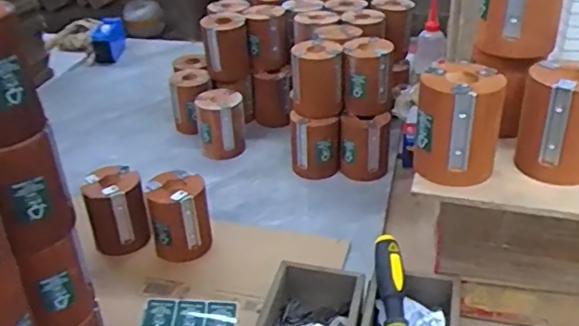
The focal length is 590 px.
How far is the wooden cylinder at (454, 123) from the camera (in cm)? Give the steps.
Opposite edges: (459, 61), (459, 186)
Real size ≈ 12.3 cm
Size in the image = 186 − 61 = 125 px
Distance = focal length × real size / size in the image = 590 × 12.3 / 125 = 58.1 cm
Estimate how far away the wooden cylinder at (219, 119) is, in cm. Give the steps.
Opposite edges: (220, 88), (220, 160)
Real size ≈ 12.6 cm
Size in the image = 160 − 88 = 72 px
Distance = focal length × real size / size in the image = 590 × 12.6 / 72 = 103.2 cm
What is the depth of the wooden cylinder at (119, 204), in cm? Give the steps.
Opposite edges: (105, 166), (129, 253)
Real size ≈ 12.8 cm
Size in the image = √((129 − 105)² + (253 − 166)²) = 90 px
Distance = focal length × real size / size in the image = 590 × 12.8 / 90 = 83.9 cm
